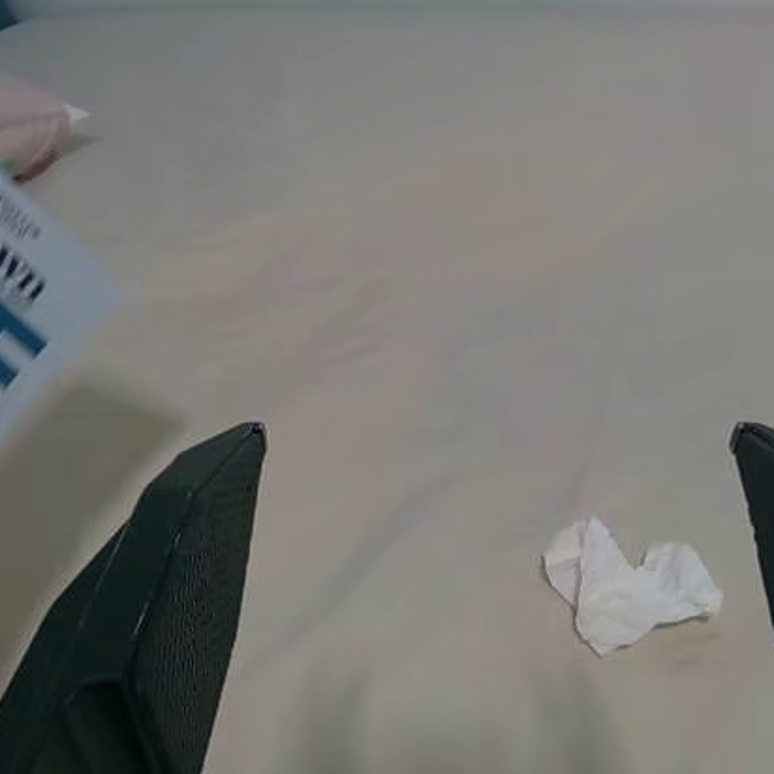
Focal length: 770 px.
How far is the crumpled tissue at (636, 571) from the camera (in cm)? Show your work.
Real span ≈ 5.8 cm
Edges: (562, 598), (695, 550)
Span in the image = √((695 − 562)² + (598 − 550)²) = 141 px
Depth = focal length × real span / span in the image = 770 × 5.8 / 141 = 31.7 cm
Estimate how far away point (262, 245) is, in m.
0.561
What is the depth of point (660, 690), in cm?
28.0
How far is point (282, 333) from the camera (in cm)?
48.1
